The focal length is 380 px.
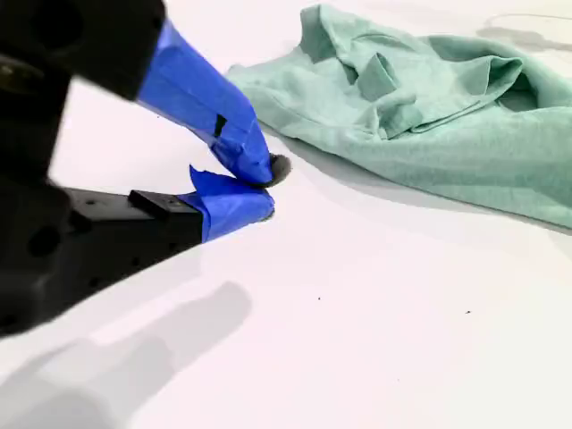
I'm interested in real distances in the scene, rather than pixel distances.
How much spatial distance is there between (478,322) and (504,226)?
59mm

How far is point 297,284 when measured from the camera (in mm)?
152

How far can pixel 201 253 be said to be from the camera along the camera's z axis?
0.16m

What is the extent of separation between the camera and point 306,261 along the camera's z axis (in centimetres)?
16.2

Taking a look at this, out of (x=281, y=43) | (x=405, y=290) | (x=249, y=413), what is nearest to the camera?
(x=249, y=413)

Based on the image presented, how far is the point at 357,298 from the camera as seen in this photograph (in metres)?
0.15

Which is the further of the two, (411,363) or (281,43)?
(281,43)

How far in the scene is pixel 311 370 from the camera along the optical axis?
4.98 inches

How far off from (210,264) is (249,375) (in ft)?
0.17

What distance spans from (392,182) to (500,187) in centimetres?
4.9

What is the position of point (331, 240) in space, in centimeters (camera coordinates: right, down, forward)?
(1.1, 1.7, 17.1)

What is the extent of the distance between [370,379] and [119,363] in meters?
0.08

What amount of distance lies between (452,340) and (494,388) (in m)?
0.02

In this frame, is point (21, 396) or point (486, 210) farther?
point (486, 210)

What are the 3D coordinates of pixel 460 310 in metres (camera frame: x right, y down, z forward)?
(0.057, 0.042, 0.144)

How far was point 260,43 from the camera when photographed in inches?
13.13

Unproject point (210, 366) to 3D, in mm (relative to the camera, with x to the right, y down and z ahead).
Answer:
(-31, 58, 128)

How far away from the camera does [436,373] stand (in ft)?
0.41

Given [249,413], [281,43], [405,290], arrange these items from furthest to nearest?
[281,43], [405,290], [249,413]

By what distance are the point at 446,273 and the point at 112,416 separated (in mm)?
127

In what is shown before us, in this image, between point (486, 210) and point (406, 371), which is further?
point (486, 210)

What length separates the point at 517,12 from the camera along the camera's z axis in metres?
0.40

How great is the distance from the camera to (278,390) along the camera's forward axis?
0.12 metres
